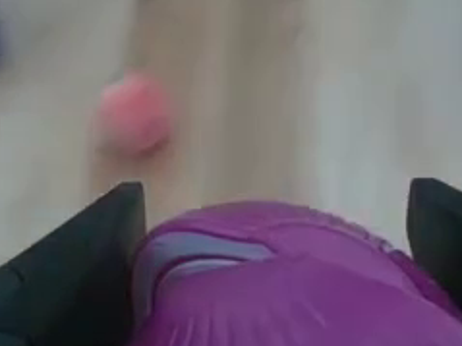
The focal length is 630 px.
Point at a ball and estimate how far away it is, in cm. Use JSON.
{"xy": [132, 113], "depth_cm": 23.0}
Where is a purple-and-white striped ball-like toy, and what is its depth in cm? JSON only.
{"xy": [304, 343], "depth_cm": 6.2}
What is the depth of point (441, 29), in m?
0.284
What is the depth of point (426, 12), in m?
0.291
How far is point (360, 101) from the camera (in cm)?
25.9
